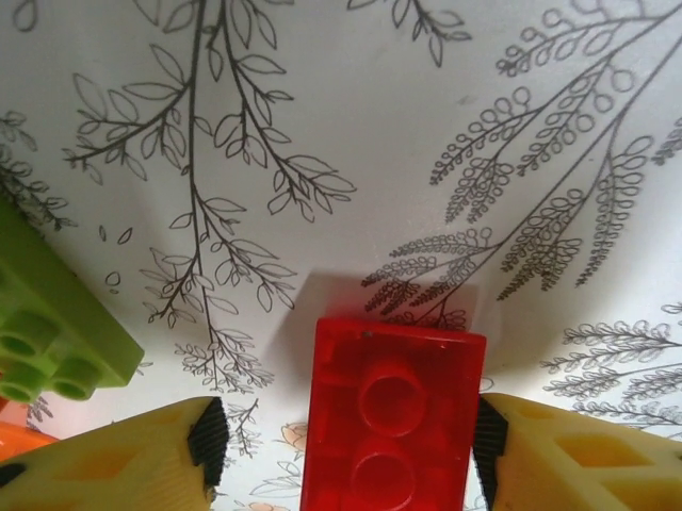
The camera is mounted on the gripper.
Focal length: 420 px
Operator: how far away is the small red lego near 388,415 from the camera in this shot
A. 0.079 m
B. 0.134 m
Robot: A. 0.079 m
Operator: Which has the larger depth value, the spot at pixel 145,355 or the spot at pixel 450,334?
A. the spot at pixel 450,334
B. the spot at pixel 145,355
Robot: B. the spot at pixel 145,355
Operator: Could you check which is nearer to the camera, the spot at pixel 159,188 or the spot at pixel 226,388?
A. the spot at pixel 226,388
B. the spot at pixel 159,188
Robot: B. the spot at pixel 159,188
